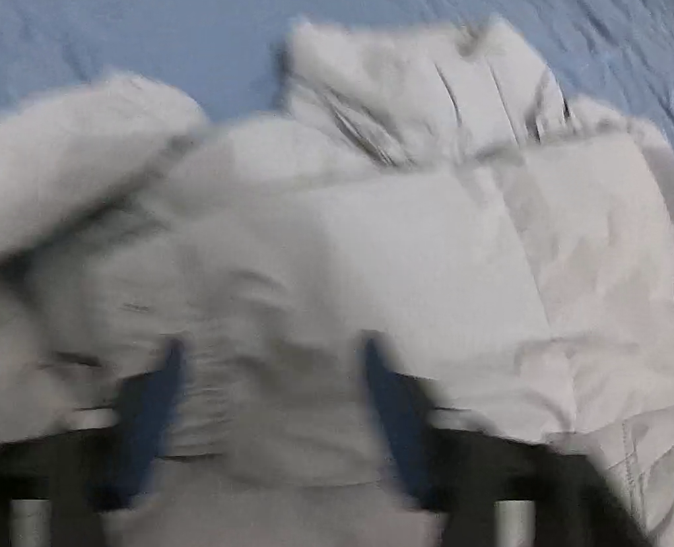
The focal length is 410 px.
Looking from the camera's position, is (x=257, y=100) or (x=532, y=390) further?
(x=257, y=100)

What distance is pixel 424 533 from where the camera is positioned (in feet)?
0.519

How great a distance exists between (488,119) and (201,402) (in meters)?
0.244

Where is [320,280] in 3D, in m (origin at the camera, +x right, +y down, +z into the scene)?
(-0.008, 0.004, 0.207)

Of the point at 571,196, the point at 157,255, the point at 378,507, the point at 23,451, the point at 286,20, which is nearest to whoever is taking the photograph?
the point at 23,451

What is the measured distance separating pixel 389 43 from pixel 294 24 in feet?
0.426

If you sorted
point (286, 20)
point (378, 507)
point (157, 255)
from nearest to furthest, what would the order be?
point (378, 507) → point (157, 255) → point (286, 20)

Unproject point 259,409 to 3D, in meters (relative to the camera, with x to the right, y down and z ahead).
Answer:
(-0.034, 0.063, 0.177)

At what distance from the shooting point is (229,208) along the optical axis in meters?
0.215

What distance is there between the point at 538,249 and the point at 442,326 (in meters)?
0.085

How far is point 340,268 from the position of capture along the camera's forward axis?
211mm

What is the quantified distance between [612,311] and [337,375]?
0.180 metres

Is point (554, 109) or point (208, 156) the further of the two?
point (554, 109)

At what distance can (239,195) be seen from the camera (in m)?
0.218

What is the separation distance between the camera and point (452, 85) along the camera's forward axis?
24.2cm

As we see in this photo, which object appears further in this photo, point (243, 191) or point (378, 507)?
point (243, 191)

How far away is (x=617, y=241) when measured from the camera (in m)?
0.243

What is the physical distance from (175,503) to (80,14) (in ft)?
1.638

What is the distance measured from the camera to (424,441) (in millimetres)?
78

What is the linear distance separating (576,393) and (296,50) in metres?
0.293

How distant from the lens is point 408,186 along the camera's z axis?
0.235 m

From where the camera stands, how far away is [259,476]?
16.5 centimetres

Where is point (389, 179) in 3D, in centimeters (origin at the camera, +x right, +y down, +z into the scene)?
(3.2, -5.5, 23.5)
